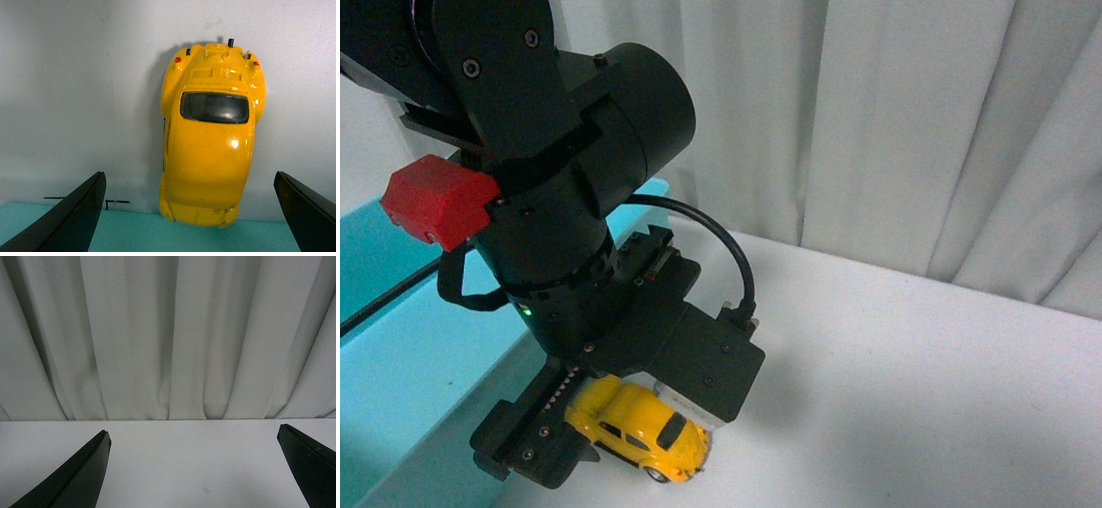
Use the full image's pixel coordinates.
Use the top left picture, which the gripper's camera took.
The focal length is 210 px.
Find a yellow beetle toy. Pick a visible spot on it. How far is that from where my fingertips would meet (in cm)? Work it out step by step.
Where the fingertips would meet: pixel (186, 173), depth ≈ 10.2 cm
Yellow beetle toy: pixel (210, 152), depth ≈ 7.8 cm
Ahead = object depth − fingertip depth = 7.8 − 10.2 = -2.4 cm
Right of the fingertips ≈ 0.7 cm
Down from the fingertips ≈ -1.3 cm
Straight-line distance = √(ahead² + right² + down²) = √((-2.4)² + 0.7² + (-1.3)²) = 2.8 cm
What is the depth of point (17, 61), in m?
0.115
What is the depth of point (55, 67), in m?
0.115
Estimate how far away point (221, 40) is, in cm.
9.8
